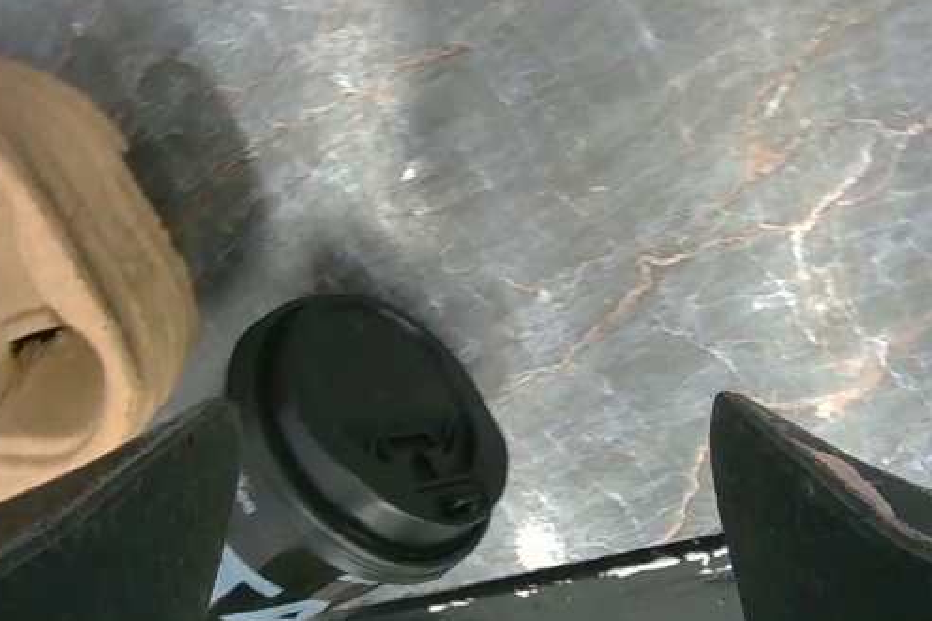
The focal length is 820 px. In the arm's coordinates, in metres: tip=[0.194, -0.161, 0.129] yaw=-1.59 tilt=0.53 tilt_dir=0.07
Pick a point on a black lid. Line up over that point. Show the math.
Black lid: at (366, 414)
Where the gripper would land: (494, 241)
Offset right in the picture ≈ -0.032 m
Offset up in the picture ≈ -0.033 m
Picture right, in the arm's axes = (cos(yaw), sin(yaw)) = (cos(-1.59), sin(-1.59)) = (-0.019, -1.000)
Picture up, in the arm's axes = (-sin(yaw), cos(yaw)) = (1.000, -0.019)
Move = offset right * picture right + offset up * picture up = -0.032 * (-0.019, -1.000) + (-0.033) * (1.000, -0.019) = (-0.032, 0.033) m
New position = tip + move = (0.194, -0.161) + (-0.032, 0.033) = (0.162, -0.128) m
Length of the move = sqrt((-0.032)^2 + 0.033^2) = 0.046 m
Already lined up (within 0.02 m)? 0.046 >= 0.02, so no
